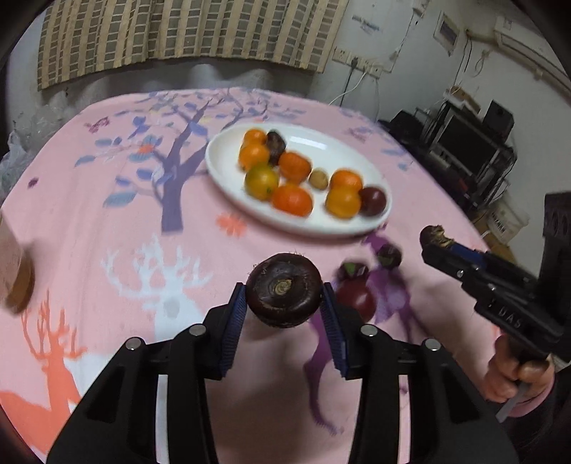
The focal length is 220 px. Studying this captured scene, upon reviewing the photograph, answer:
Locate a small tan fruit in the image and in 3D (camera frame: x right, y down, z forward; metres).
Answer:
[318, 179], at (0.046, -0.071, 0.271)

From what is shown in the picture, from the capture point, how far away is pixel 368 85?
0.992m

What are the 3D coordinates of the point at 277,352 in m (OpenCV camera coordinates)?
(-0.004, 0.088, 0.148)

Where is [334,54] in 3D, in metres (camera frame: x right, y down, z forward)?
(0.271, -0.932, 0.822)

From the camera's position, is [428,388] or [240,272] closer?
[428,388]

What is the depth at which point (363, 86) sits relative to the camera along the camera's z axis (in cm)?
99.6

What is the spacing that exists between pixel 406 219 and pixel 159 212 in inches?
13.20

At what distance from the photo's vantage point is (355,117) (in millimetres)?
615

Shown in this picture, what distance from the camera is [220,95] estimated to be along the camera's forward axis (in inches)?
18.40

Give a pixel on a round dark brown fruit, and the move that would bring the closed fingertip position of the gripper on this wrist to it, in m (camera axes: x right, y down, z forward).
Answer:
(283,289), offset (0.001, -0.007, -0.021)

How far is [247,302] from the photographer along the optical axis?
0.112 meters

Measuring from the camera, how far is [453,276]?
0.128 meters

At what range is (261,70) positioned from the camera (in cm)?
82.3

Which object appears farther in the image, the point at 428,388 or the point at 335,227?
the point at 335,227

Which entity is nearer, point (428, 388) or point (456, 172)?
point (428, 388)

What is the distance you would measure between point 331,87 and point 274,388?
127.2 cm

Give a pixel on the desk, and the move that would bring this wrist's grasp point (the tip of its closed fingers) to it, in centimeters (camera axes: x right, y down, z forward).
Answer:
(106, 221), offset (-18.3, -4.9, 4.5)

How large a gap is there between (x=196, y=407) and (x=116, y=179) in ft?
0.925

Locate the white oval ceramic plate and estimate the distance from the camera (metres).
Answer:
[228, 146], 0.288 metres

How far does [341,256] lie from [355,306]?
0.077m

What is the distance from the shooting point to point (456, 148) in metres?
1.043
